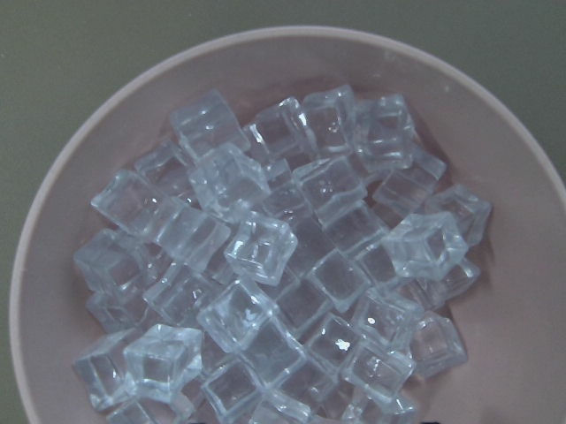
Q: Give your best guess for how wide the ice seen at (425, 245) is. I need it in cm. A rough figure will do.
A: 3 cm
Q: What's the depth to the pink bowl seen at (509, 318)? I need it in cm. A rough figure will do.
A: 18 cm
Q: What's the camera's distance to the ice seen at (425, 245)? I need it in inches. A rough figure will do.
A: 6 in
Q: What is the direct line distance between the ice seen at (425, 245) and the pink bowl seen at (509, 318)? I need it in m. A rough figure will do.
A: 0.05 m
